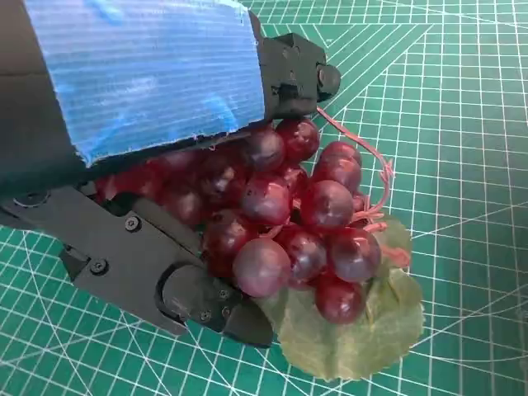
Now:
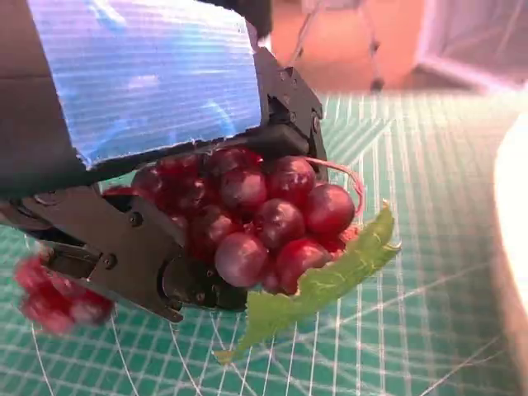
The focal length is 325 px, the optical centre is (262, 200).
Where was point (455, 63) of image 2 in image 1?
out of view
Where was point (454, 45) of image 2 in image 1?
out of view
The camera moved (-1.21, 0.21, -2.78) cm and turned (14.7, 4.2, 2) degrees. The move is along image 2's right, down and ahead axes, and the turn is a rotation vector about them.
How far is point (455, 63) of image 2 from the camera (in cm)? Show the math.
Match in image 1: out of view, so can't triangulate
Depth by eye ~ 131.1 cm
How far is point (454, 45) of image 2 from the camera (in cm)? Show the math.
Match in image 1: out of view, so can't triangulate
Depth by eye ~ 129.0 cm
